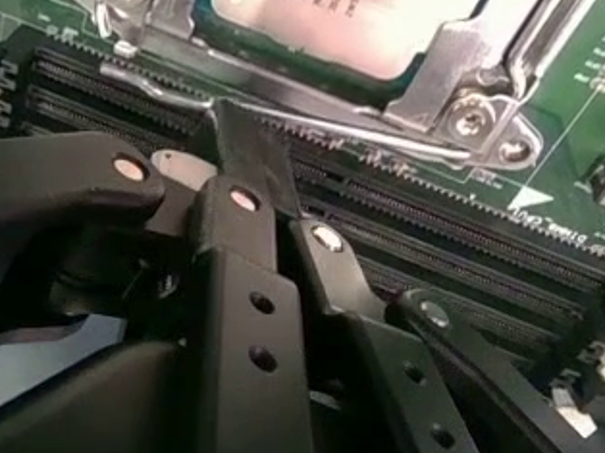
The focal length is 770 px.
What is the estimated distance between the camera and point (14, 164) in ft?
0.315

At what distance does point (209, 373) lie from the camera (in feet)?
0.263

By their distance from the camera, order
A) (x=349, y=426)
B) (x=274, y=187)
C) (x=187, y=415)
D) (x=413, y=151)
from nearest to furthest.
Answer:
1. (x=187, y=415)
2. (x=349, y=426)
3. (x=274, y=187)
4. (x=413, y=151)

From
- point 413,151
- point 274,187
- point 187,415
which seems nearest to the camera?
point 187,415

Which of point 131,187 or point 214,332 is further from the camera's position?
point 131,187

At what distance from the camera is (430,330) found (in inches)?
4.86

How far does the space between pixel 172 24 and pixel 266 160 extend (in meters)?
0.033

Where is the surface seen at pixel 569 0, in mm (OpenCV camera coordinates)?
(45, -39, 136)

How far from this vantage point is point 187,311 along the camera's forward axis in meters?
0.098

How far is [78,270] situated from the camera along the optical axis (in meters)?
0.109

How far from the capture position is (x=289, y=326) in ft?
0.315

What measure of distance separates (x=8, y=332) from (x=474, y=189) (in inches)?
4.06

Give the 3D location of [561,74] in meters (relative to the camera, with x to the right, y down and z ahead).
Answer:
(0.048, -0.029, 0.150)

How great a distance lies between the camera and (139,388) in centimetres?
8.2

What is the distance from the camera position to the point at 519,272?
178 millimetres

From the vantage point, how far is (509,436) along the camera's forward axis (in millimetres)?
111

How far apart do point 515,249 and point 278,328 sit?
3.65 inches

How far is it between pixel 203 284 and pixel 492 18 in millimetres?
75

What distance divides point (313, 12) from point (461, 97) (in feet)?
0.108

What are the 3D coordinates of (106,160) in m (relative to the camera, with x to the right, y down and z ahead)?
(-0.029, -0.010, 0.110)

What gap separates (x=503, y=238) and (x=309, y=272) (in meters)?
0.066

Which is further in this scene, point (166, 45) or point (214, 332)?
point (166, 45)
